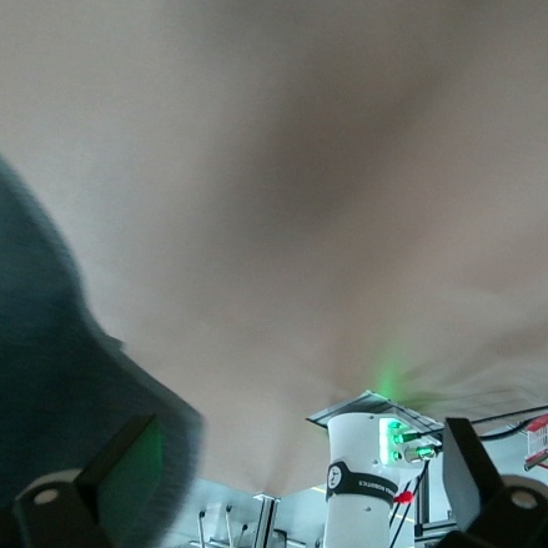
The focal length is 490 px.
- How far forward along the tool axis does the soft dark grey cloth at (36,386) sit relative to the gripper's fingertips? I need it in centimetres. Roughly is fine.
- 4 cm
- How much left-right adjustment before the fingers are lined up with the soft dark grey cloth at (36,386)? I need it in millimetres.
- left 118 mm
